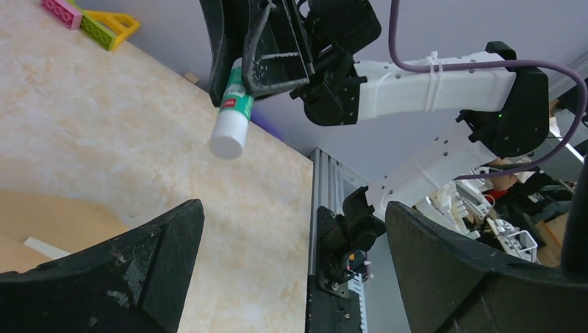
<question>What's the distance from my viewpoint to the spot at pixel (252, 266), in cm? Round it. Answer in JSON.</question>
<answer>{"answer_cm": 50}</answer>
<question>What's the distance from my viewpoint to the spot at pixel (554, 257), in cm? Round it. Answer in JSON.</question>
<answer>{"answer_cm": 364}</answer>
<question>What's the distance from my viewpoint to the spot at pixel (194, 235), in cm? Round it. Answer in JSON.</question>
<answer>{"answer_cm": 14}</answer>
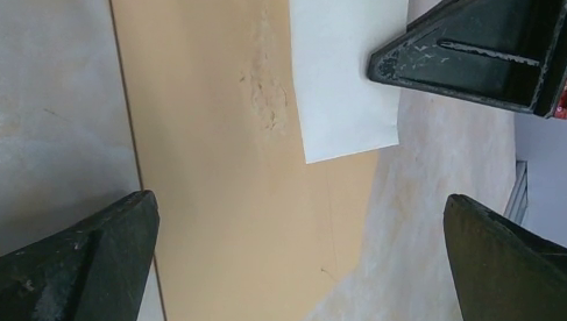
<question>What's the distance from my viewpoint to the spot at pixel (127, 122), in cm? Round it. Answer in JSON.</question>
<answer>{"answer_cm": 15}</answer>
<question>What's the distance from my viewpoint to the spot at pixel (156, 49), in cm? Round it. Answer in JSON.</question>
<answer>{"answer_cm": 16}</answer>
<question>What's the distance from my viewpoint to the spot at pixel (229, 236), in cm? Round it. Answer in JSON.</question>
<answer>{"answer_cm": 19}</answer>
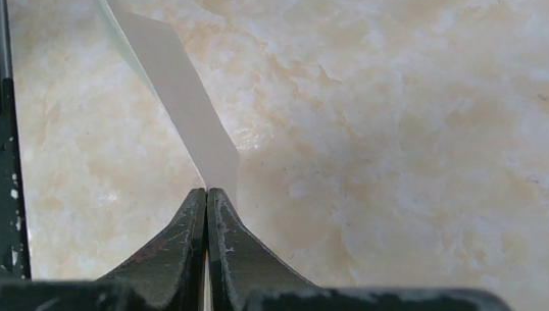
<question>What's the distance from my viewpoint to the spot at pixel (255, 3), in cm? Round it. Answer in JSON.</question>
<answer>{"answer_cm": 43}</answer>
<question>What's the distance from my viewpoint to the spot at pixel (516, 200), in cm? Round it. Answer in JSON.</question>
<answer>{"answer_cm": 33}</answer>
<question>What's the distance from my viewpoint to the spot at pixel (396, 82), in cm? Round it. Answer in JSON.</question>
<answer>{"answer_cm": 37}</answer>
